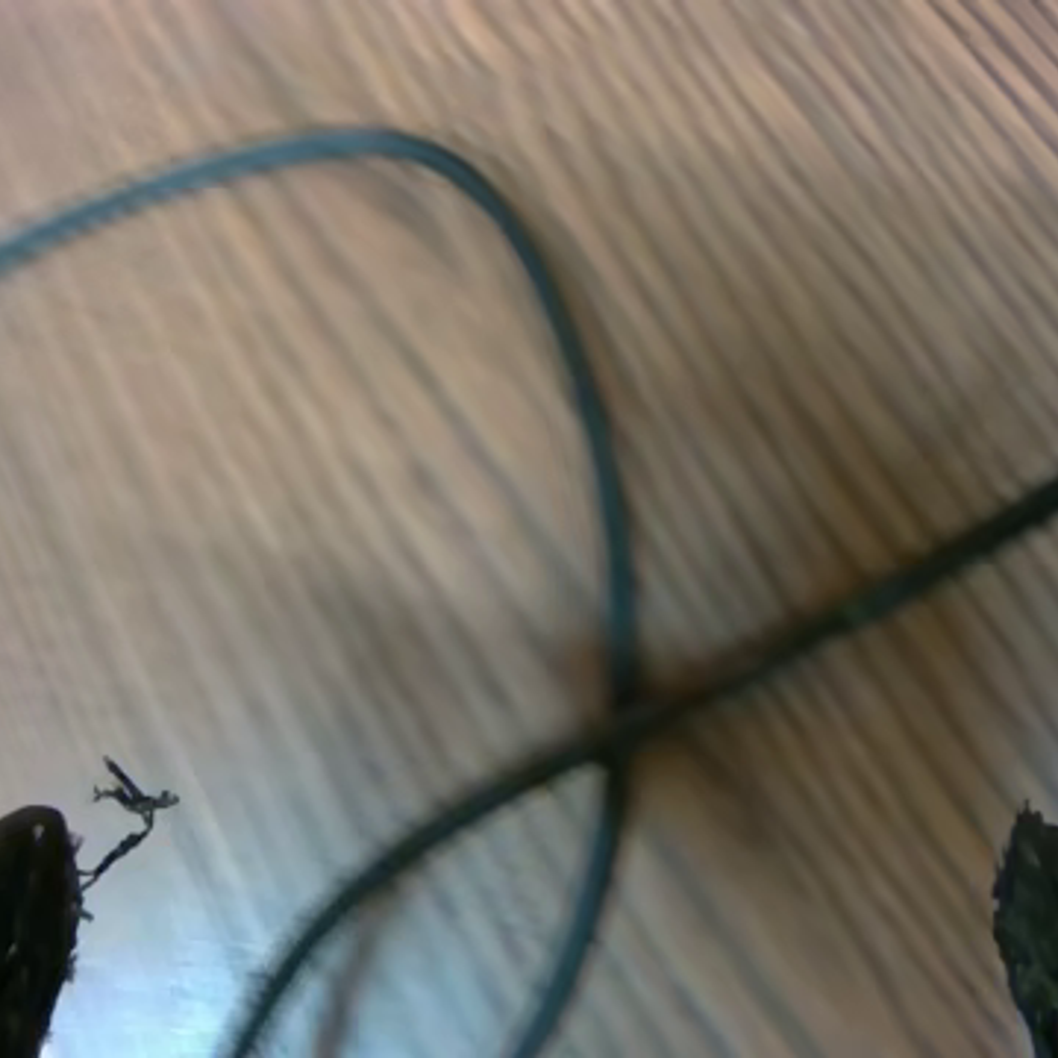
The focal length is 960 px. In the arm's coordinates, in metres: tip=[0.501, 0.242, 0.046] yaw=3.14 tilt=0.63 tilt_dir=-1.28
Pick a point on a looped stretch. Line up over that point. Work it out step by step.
Looped stretch: at (648, 715)
Spot straight below the gripper: (611, 802)
Gap right in the picture ~ 0.006 m
Gap up in the picture ~ 0.013 m
Picture right, in the arm's axes = (cos(yaw), sin(yaw)) = (cos(3.14), sin(3.14)) = (-1.000, 0.002)
Picture up, in the arm's axes = (-sin(yaw), cos(yaw)) = (-0.002, -1.000)
Move = gap right * picture right + gap up * picture up = 0.006 * (-1.000, 0.002) + 0.013 * (-0.002, -1.000) = (-0.006, -0.013) m
Target = tip + move = (0.501, 0.242) + (-0.006, -0.013) = (0.495, 0.229) m
Distance to move = sqrt((-0.006)**2 + (-0.013)**2) = 0.014 m
Lined up already (within 0.02 m)? 0.014 < 0.02, so yes
